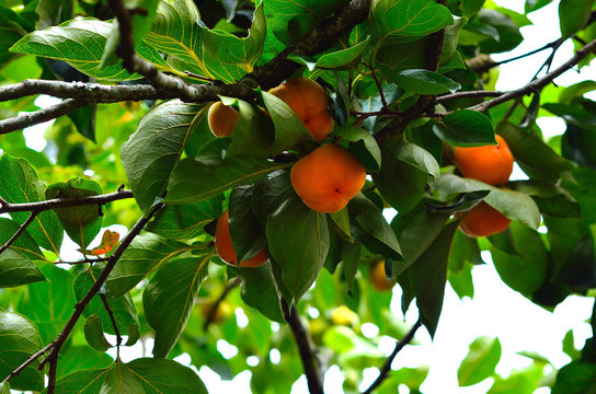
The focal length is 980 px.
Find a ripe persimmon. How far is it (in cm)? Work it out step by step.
Location: (328, 177)
Edges: (294, 188), (364, 167)
Span in the image = sqrt((364 - 294)^2 + (188 - 167)^2) = 73 px
Physical span: about 6.8 cm
Depth = focal length * physical span / span in the image = 980 * 6.8 / 73 = 91.3 cm
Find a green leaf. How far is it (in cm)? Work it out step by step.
Location: (82, 48)
Edges: (20, 39), (168, 66)
Span in the image = sqrt((168 - 20)^2 + (66 - 39)^2) = 150 px
Physical span: about 14.1 cm
Depth = focal length * physical span / span in the image = 980 * 14.1 / 150 = 92.1 cm
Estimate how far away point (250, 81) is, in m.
0.93
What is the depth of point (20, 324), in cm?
111.0
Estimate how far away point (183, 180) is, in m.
0.90
